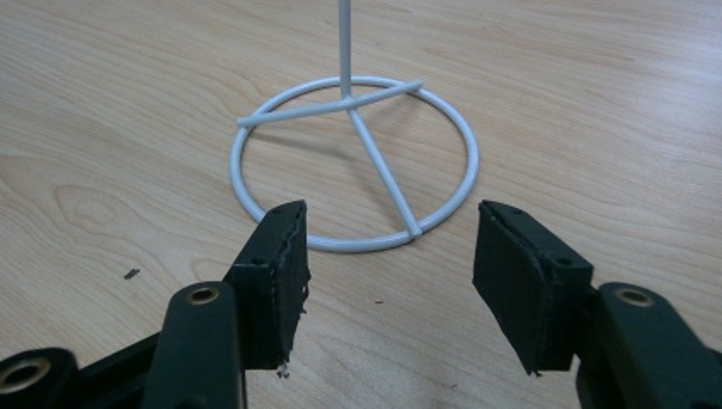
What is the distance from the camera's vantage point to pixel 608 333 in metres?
0.060

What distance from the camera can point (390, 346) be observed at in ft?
0.462

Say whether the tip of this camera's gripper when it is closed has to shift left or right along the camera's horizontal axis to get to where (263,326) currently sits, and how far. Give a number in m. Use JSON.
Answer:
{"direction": "left", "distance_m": 0.028}

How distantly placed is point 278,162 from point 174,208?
57mm

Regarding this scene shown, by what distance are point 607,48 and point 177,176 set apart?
0.311 m

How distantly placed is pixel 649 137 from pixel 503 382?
17.5cm

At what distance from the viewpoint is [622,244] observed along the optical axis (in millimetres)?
167

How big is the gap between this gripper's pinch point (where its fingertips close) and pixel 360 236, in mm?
62

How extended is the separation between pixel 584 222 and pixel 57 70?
1.169ft

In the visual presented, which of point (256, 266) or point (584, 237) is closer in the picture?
point (256, 266)

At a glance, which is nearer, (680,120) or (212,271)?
(212,271)

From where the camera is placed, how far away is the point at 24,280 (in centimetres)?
16.1

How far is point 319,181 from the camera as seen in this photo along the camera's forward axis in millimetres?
195

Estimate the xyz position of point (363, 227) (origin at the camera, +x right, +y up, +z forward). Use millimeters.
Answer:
(2, -11, 176)

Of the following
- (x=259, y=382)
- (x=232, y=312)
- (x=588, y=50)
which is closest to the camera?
(x=232, y=312)

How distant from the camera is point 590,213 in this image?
0.179 m

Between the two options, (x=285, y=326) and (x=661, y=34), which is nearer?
(x=285, y=326)

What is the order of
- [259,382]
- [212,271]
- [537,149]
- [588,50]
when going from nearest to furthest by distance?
[259,382]
[212,271]
[537,149]
[588,50]

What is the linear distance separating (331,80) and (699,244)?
8.47 inches

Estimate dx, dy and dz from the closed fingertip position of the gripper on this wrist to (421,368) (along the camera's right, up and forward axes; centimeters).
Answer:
(1.4, -5.4, 2.3)

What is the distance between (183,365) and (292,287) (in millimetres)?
32

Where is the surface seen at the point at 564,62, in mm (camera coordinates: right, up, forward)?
(147, 102, 264)

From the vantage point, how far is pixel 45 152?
0.212 metres

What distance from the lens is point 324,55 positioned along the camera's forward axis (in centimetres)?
27.4

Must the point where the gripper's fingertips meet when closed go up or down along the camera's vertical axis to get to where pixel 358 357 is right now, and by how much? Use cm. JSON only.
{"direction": "down", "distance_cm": 5.1}

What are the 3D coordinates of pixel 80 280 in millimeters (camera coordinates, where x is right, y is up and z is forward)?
(-122, -33, 160)

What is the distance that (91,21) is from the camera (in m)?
0.318
